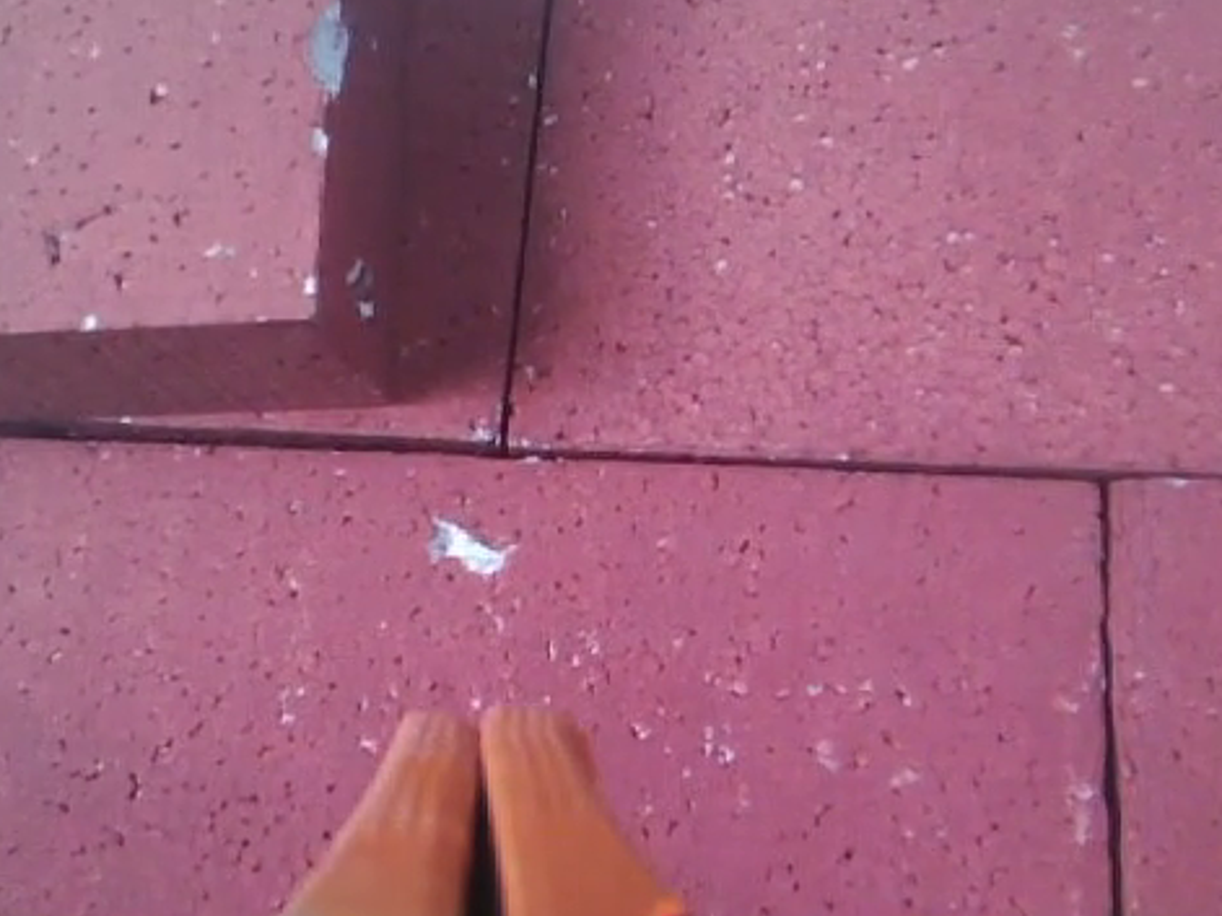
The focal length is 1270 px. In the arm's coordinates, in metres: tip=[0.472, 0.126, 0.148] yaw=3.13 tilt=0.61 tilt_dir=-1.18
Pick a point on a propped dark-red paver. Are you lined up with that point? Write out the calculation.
Propped dark-red paver: at (1218, 564)
Going straight down, the gripper lands at: (649, 768)
Offset right in the picture ≈ 0.099 m
Offset up in the picture ≈ 0.038 m
Picture right, in the arm's axes = (cos(yaw), sin(yaw)) = (cos(3.13), sin(3.13)) = (-1.000, 0.012)
Picture up, in the arm's axes = (-sin(yaw), cos(yaw)) = (-0.012, -1.000)
Move = offset right * picture right + offset up * picture up = 0.099 * (-1.000, 0.012) + 0.038 * (-0.012, -1.000) = (-0.099, -0.037) m
New position = tip + move = (0.472, 0.126) + (-0.099, -0.037) = (0.373, 0.089) m
Distance to move = sqrt((-0.099)^2 + (-0.037)^2) = 0.106 m
Lined up (within 0.02 m)? 0.106 >= 0.02, so no
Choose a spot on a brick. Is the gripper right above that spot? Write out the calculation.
Brick: at (994, 208)
Going straight down, the gripper lands at: (649, 768)
Offset right in the picture ≈ 0.067 m
Offset up in the picture ≈ 0.108 m
Picture right, in the arm's axes = (cos(yaw), sin(yaw)) = (cos(3.13), sin(3.13)) = (-1.000, 0.012)
Picture up, in the arm's axes = (-sin(yaw), cos(yaw)) = (-0.012, -1.000)
Move = offset right * picture right + offset up * picture up = 0.067 * (-1.000, 0.012) + 0.108 * (-0.012, -1.000) = (-0.068, -0.107) m
New position = tip + move = (0.472, 0.126) + (-0.068, -0.107) = (0.404, 0.019) m
Distance to move = sqrt((-0.068)^2 + (-0.107)^2) = 0.127 m
Lined up (within 0.02 m)? 0.127 >= 0.02, so no
